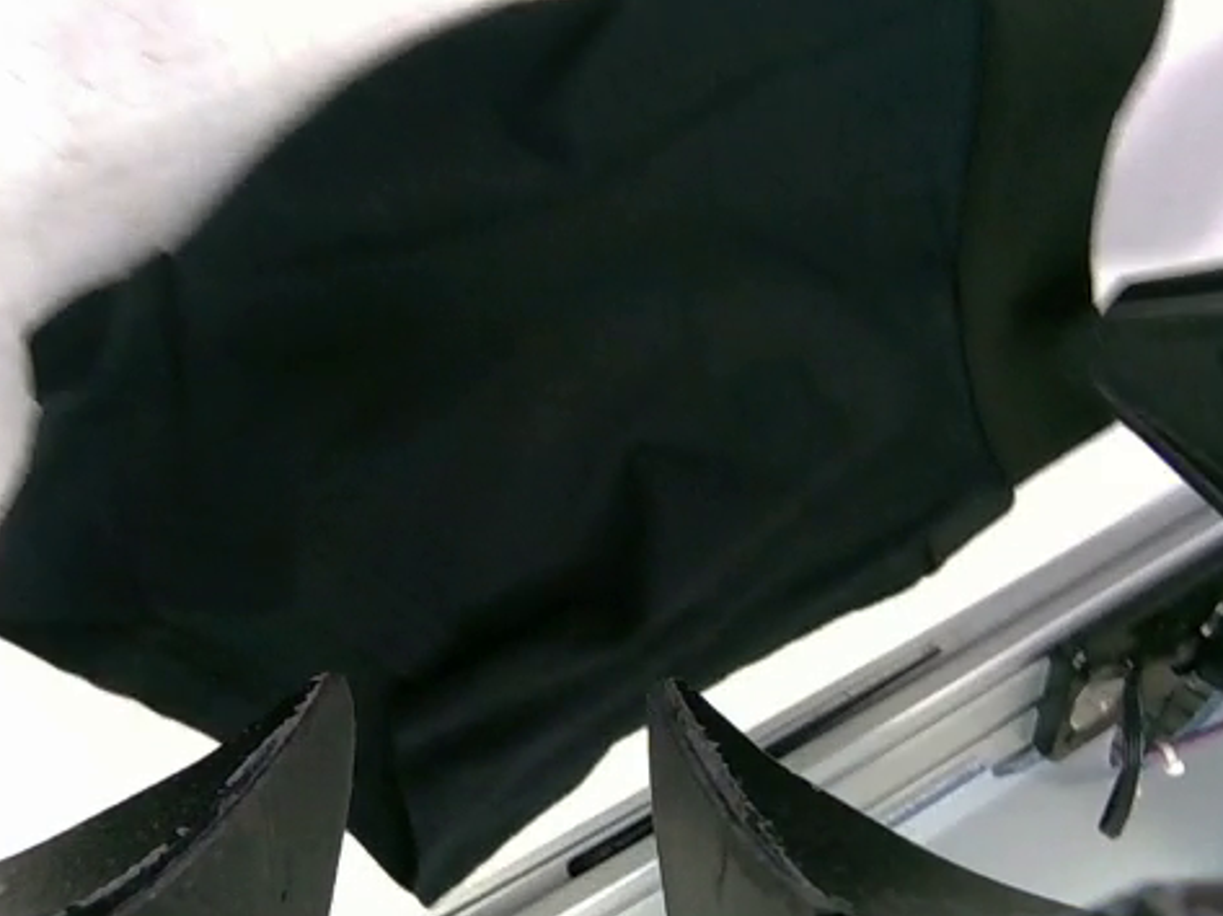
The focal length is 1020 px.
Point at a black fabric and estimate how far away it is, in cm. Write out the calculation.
Location: (546, 392)
Endpoints: (98, 685), (974, 106)
Span in pixels = sqrt((974 - 98)**2 + (685 - 106)**2) = 1050 px
True span ~ 20.4 cm
Distance from the camera = focal length * true span / span in pixels = 1020 * 20.4 / 1050 = 19.8 cm
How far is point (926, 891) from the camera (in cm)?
7.3
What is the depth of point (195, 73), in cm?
15.3
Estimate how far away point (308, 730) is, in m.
0.121
